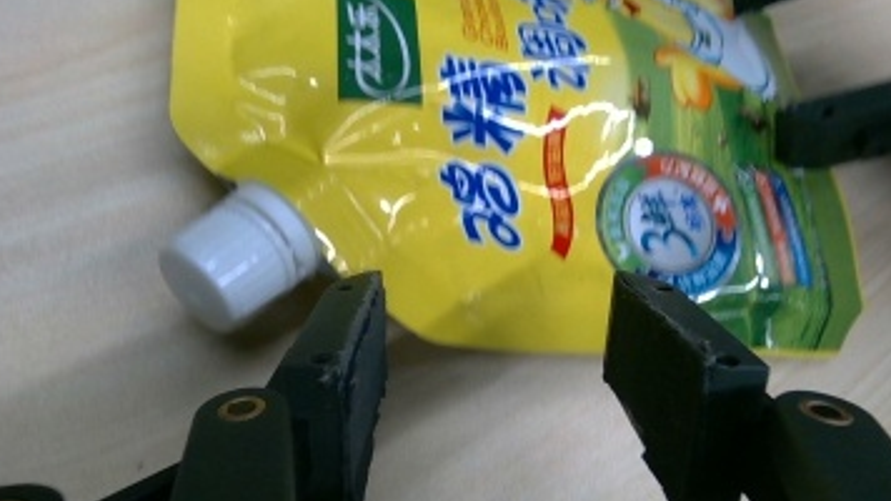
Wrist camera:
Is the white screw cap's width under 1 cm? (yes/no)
no
